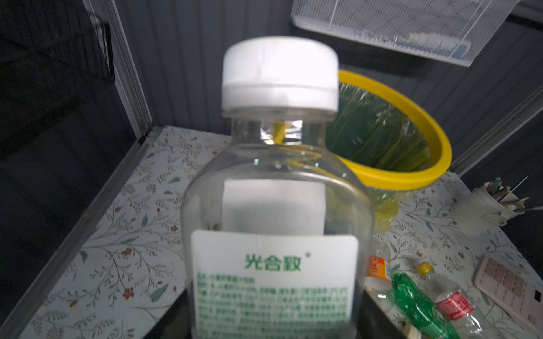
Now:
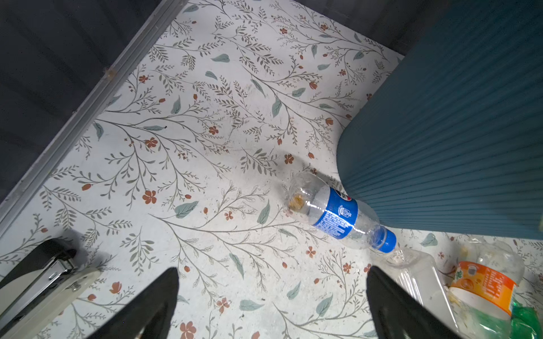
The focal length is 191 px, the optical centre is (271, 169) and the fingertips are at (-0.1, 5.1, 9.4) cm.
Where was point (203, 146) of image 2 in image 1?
[168, 241]
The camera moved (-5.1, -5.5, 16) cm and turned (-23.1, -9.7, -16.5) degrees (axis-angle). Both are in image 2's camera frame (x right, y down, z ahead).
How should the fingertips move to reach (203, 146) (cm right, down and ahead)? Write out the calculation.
Match in image 1: (168, 241)
Lens distortion: small, but non-square pixels can throw off triangulation
Estimated depth ≈ 29.4 cm
Right of the camera = (x − centre x) × depth / focal length = (203 − 271) × 29.4 / 191 = -10.5 cm
Down from the camera = (y − centre y) × depth / focal length = (146 − 169) × 29.4 / 191 = -3.5 cm
Offset = (right, down, depth) − fingertips = (-10.5, -3.5, 29.4) − (-0.1, 5.1, 9.4) = (-10.4, -8.6, 20.0) cm
Would closing now pinch that exact spot? no
